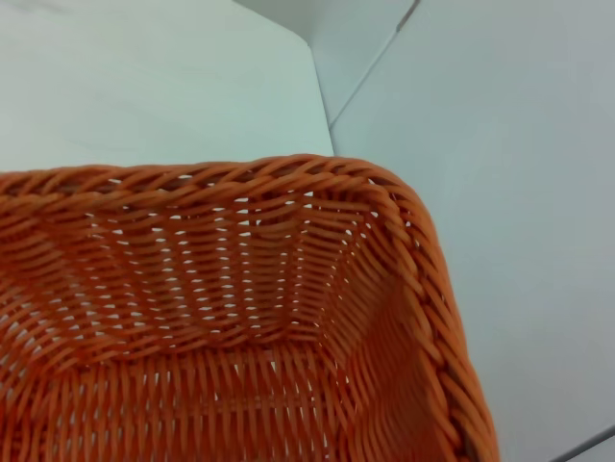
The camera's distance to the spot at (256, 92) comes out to 59.6 cm.
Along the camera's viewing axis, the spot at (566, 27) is 34.1 cm out.
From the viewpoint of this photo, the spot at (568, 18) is 34.1 cm away.
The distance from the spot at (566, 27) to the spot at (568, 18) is 0.5 cm.
